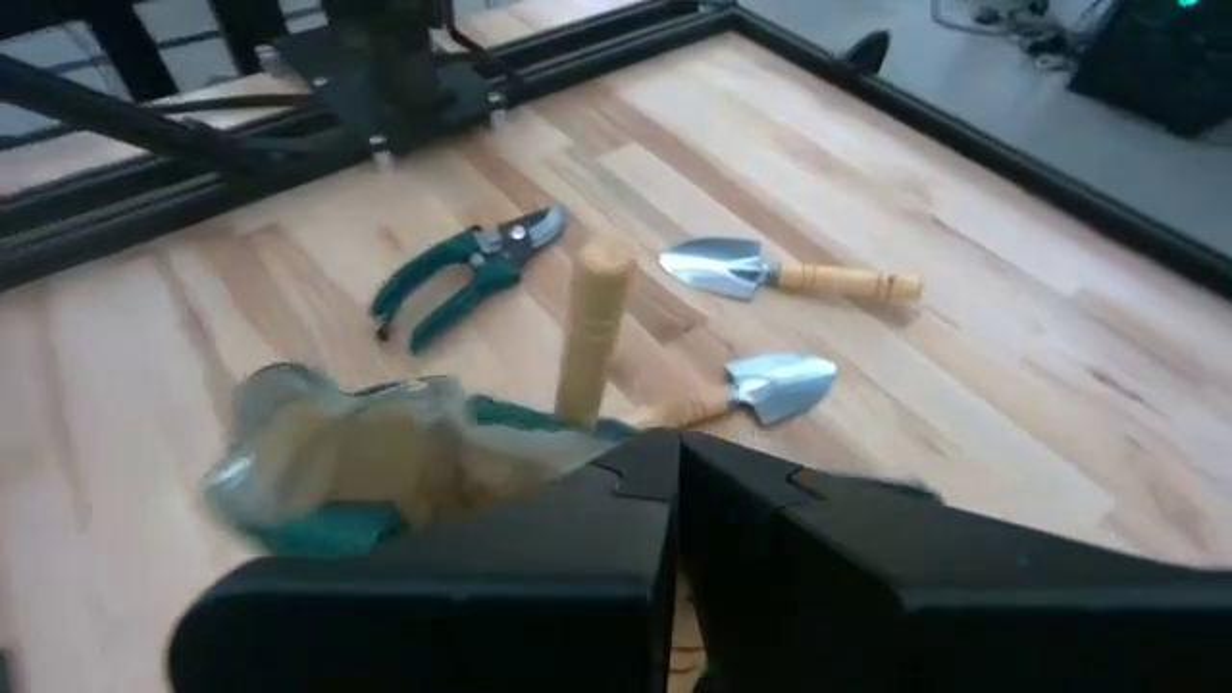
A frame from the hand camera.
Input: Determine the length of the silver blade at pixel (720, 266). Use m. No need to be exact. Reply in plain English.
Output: Approximately 0.07m.
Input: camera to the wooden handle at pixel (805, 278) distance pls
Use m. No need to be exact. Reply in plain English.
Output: Somewhere near 0.42m.
